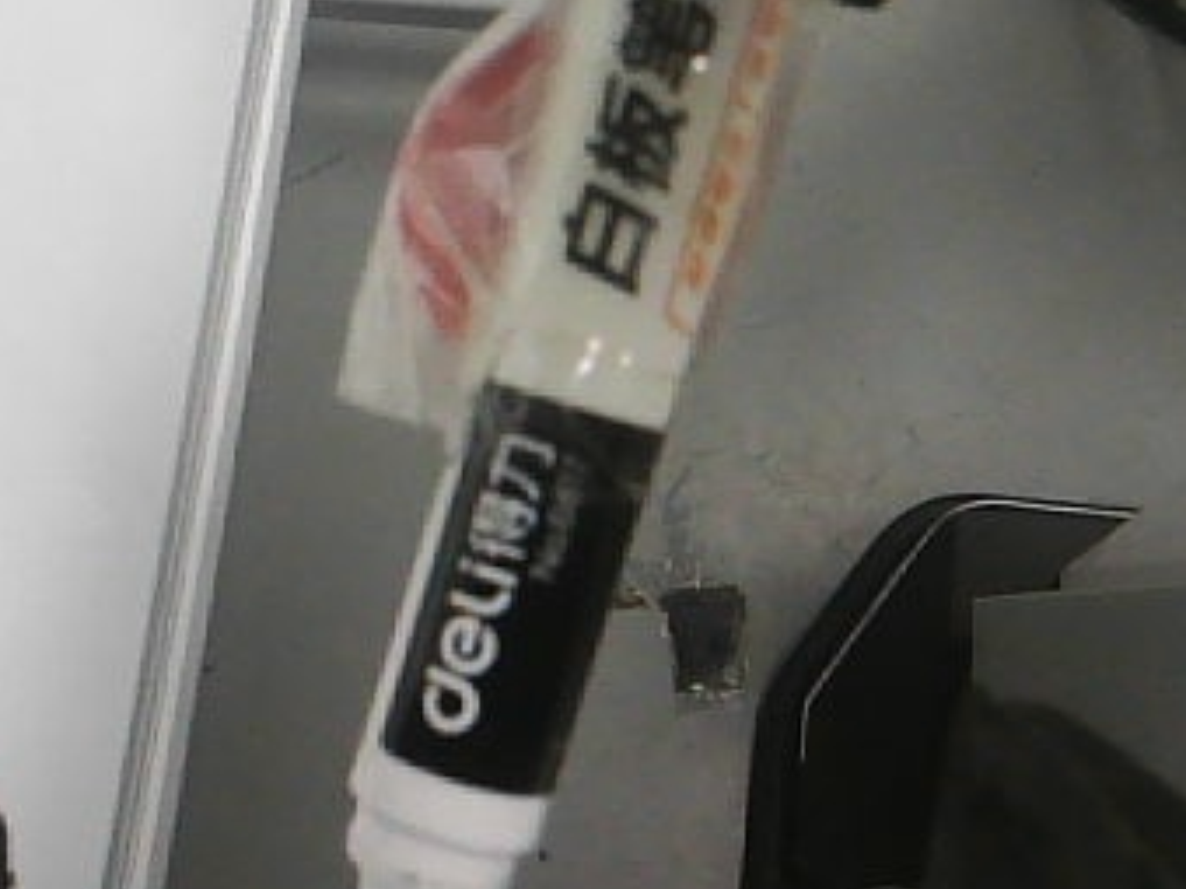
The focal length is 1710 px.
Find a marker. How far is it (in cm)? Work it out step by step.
Location: (648, 155)
Edges: (436, 497), (628, 548)
Size in the image = √((628 - 436)² + (548 - 497)²) = 199 px
Physical size ≈ 1.4 cm
Distance from the camera = focal length · physical size / size in the image = 1710 · 1.4 / 199 = 12.0 cm
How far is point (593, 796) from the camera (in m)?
1.070
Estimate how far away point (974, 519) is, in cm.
97.7
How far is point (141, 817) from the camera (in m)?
0.386
